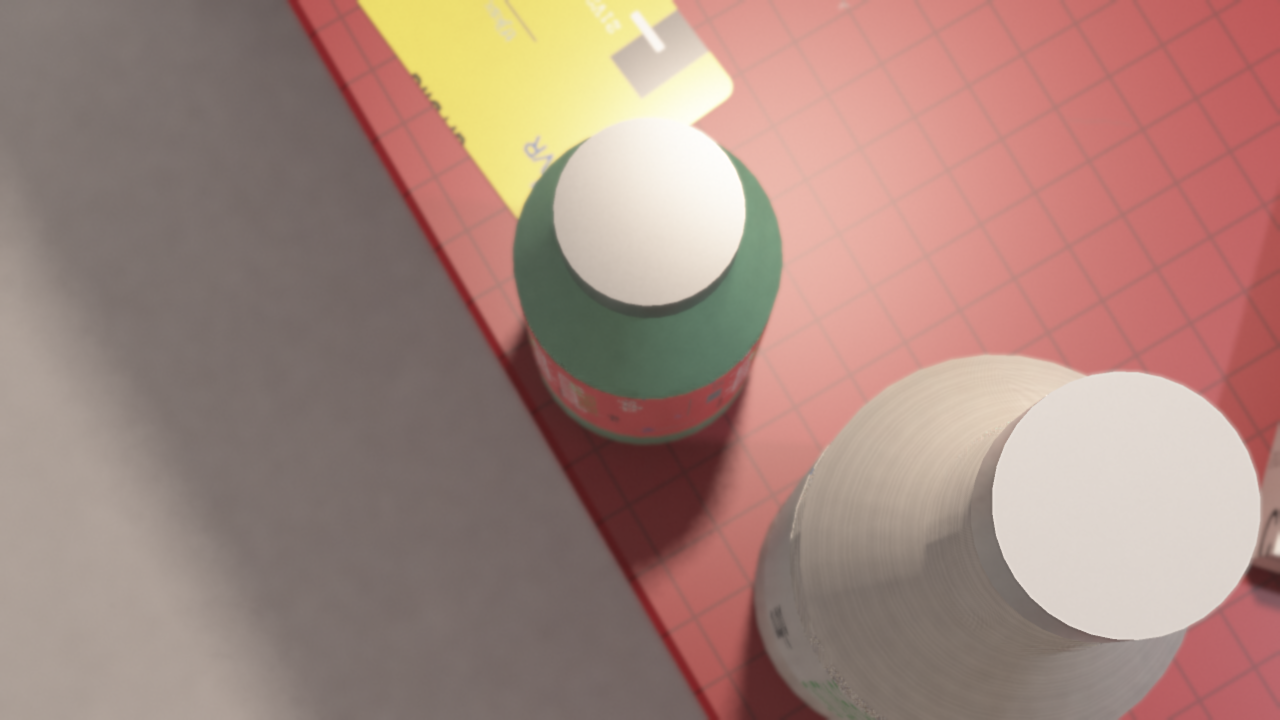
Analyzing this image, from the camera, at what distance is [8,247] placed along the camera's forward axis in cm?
114.7

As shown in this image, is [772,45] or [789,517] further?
[772,45]

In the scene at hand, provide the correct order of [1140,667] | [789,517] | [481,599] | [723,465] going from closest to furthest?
[1140,667] < [789,517] < [723,465] < [481,599]

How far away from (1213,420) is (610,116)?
0.257m

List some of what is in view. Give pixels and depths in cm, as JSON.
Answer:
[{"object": "bottle", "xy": [1005, 545], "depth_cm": 26.8}]

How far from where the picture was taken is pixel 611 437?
0.499m

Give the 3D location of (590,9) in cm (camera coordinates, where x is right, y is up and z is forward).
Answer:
(-1.1, 7.5, 51.3)

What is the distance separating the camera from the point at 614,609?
1.124m

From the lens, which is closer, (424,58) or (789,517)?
(789,517)

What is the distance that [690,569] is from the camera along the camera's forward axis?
1.633 ft

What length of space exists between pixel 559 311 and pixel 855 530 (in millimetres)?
81

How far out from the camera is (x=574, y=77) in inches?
20.12

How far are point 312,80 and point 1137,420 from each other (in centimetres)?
92.5

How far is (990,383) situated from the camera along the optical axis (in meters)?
0.346

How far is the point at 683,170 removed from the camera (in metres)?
0.377

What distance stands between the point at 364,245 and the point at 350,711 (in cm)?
22.0

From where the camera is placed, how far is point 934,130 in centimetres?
51.0

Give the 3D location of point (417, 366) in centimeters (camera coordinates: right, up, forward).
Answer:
(-10.5, -0.3, 113.9)
